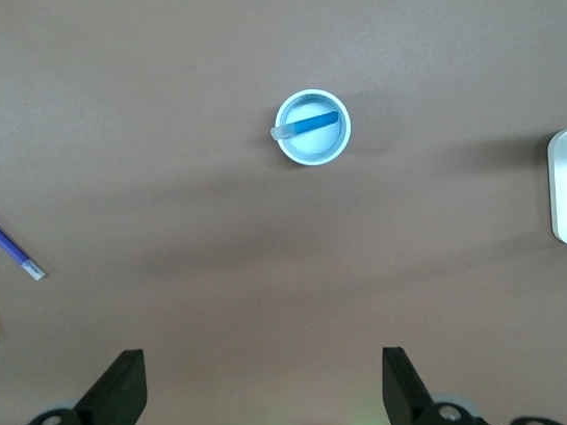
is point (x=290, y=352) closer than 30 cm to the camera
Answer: no
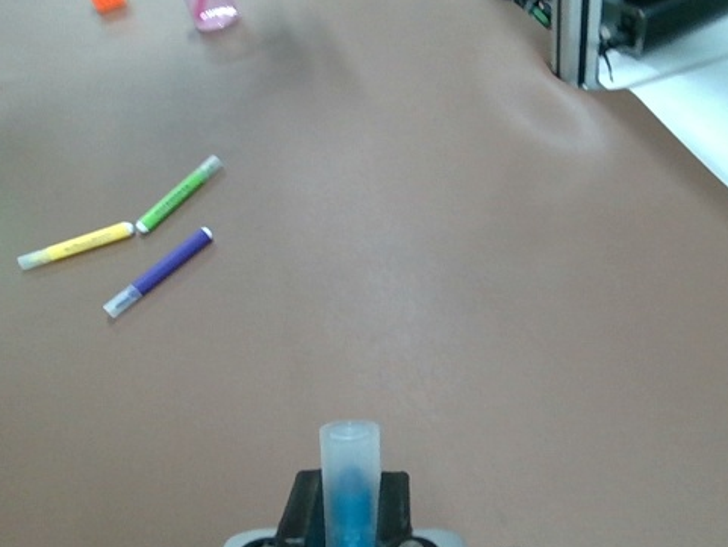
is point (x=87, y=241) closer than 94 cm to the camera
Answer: yes
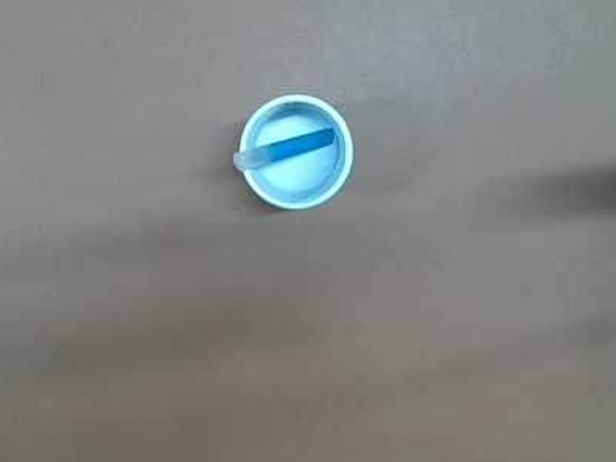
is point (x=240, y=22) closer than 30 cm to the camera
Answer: no
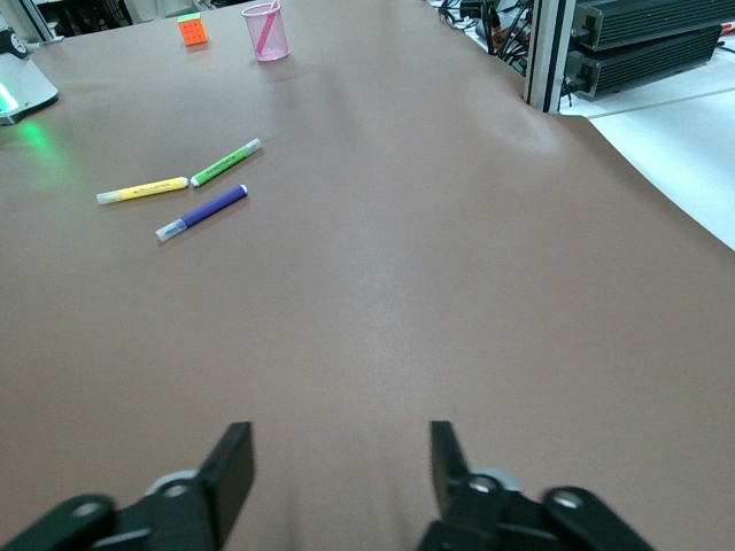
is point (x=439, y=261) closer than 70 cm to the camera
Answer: yes
